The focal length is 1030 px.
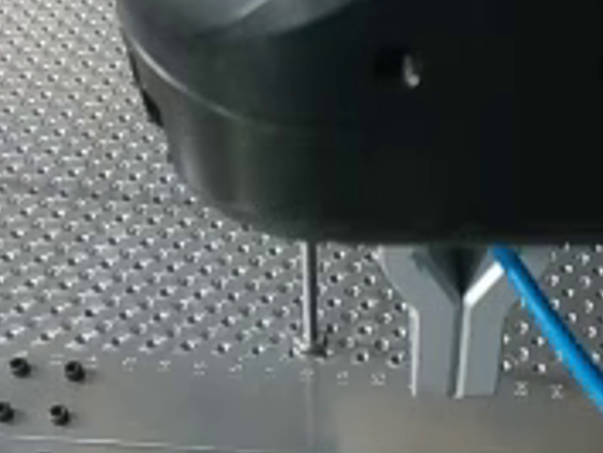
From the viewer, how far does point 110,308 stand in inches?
24.17

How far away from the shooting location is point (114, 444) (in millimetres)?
544

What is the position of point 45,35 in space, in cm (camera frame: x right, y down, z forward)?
(-19.3, -14.3, 81.7)

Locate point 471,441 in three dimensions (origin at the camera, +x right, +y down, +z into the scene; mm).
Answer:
(90, 114, 538)

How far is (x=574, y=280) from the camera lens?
620 mm

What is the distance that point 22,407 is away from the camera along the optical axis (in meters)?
0.563

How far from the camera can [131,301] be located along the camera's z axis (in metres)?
0.616

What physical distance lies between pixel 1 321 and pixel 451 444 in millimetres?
267

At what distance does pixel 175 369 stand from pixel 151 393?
2.0 cm

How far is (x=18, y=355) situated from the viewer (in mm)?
588

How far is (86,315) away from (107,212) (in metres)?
0.086

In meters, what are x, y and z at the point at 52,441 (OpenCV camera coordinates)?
(-0.130, 0.112, 0.546)

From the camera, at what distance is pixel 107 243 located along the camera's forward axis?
65.4 cm

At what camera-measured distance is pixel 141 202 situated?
679mm

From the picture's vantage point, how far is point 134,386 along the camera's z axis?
0.571 m

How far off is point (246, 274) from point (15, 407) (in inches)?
6.07
